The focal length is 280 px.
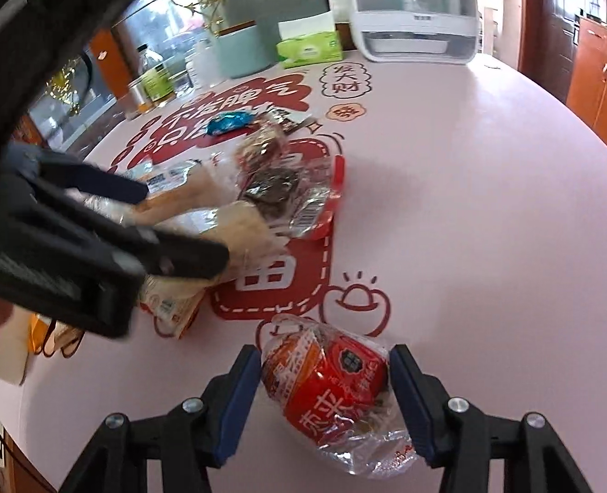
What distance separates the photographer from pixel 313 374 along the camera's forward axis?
95mm

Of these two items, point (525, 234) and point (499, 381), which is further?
point (525, 234)

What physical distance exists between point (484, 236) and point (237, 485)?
225 millimetres

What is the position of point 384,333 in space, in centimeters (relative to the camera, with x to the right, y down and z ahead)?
(4.5, 4.8, 14.7)

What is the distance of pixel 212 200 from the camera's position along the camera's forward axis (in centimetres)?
20.8

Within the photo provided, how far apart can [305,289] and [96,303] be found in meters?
0.128

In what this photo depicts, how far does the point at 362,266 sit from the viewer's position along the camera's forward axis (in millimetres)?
178

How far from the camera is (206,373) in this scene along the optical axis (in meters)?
0.154

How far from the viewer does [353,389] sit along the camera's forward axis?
92 millimetres

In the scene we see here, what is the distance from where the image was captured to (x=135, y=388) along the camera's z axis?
0.513 feet

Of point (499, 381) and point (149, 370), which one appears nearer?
point (499, 381)

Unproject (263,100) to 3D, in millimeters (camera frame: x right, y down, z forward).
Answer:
(-69, -241, 414)

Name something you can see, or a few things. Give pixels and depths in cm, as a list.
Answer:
- red snack packet [337, 393]: 9.1 cm
- pink table [484, 191]: 19.5 cm

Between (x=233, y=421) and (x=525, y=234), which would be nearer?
(x=233, y=421)

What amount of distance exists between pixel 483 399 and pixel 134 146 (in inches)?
24.83

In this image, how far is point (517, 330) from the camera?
0.408ft

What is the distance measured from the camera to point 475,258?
0.161m

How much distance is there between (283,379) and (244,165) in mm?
207
